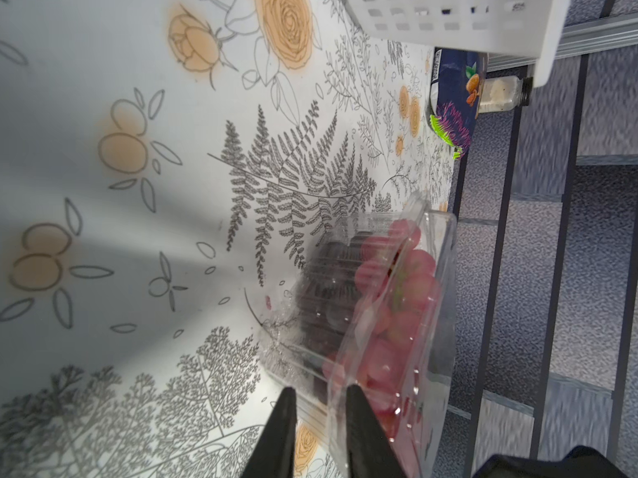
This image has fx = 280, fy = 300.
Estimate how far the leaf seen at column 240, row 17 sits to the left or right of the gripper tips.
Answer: left 3.1cm
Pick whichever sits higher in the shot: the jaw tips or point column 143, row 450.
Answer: the jaw tips
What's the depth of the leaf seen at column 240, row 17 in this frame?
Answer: 11.1cm
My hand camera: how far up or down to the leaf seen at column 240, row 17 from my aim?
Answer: up 11.2cm
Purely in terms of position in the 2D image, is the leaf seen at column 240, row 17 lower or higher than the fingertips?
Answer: higher
